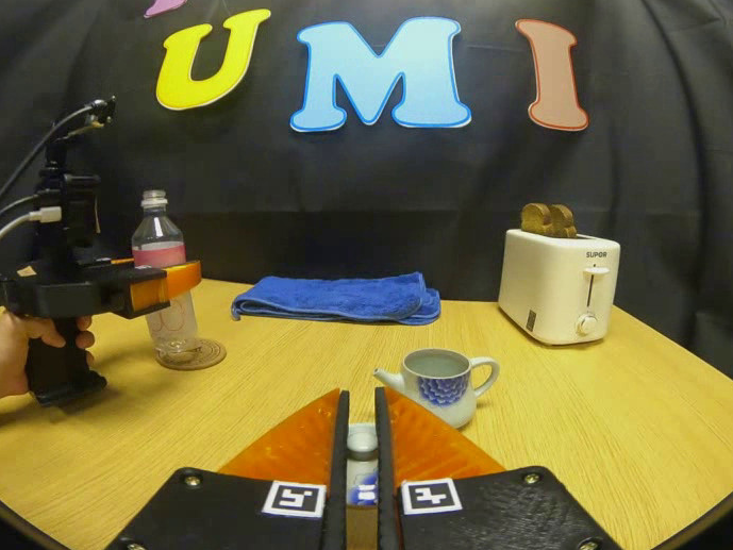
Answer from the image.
Figure out whether the point at [139, 205] or the point at [454, 114] is nearer the camera.
[a] the point at [139, 205]
[b] the point at [454, 114]
[b] the point at [454, 114]
Could you work out the distance between the point at [301, 323] and the point at [528, 278]?
[a] 132.3 centimeters
[b] 68.7 centimeters
[c] 35.7 centimeters
[c] 35.7 centimeters
Distance to the point at [123, 38] exceeds distance to the point at [528, 278] by how much?
[a] 2.1 centimeters
[b] 1.0 centimeters
[c] 9.2 centimeters
[d] 4.5 centimeters
[c] 9.2 centimeters
